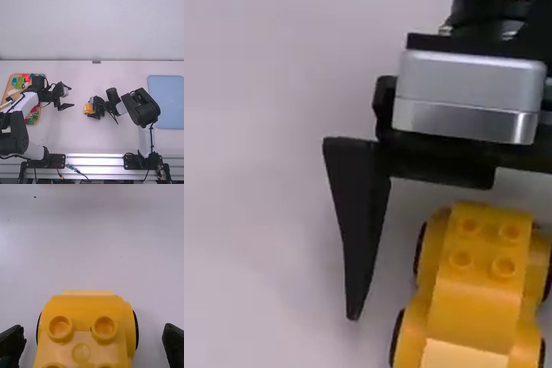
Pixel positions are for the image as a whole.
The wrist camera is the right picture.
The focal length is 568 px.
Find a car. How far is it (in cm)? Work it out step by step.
Location: (477, 310)
Edge pixels: (412, 298), (536, 321)
Apparent span = √((536 - 412)² + (321 - 298)²) = 126 px
Physical span ≈ 4.9 cm
Distance from the camera = focal length · physical span / apparent span = 568 · 4.9 / 126 = 22.1 cm
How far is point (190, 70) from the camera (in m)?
0.390
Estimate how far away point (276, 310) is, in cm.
27.5
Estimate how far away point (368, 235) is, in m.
0.238
